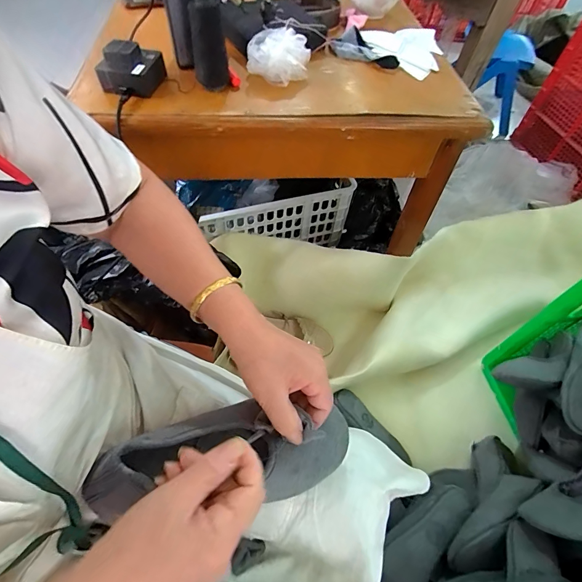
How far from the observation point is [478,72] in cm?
113.7

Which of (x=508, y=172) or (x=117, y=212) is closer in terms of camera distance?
(x=117, y=212)

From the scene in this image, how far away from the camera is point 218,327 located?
33.4cm

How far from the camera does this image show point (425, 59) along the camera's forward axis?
2.029 feet

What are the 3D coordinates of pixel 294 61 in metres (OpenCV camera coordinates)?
(0.005, -0.344, 0.521)

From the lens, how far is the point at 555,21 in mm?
1590

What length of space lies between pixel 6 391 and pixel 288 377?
19.8 centimetres

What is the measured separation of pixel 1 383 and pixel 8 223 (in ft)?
0.314

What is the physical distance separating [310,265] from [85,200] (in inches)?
25.62

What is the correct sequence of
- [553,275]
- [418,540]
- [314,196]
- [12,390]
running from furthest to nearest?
[553,275] → [314,196] → [418,540] → [12,390]

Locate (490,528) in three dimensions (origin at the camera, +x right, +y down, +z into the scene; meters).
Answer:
(0.333, 0.395, 0.590)

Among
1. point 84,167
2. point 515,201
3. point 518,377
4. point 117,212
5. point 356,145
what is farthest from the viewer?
point 515,201

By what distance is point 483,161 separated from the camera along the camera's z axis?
117.3cm

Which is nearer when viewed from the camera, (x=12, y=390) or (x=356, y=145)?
(x=12, y=390)

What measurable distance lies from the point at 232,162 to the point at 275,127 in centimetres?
9.2

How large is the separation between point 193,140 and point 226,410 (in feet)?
1.233

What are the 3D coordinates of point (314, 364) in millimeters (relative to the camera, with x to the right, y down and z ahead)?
(21, 66, 316)

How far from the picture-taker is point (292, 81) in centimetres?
53.9

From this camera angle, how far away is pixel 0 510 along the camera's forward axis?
0.219 meters

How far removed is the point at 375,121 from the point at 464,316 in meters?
0.614

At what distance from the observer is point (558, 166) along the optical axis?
1271 millimetres

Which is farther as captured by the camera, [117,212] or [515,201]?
[515,201]

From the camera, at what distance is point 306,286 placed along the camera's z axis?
3.036 feet
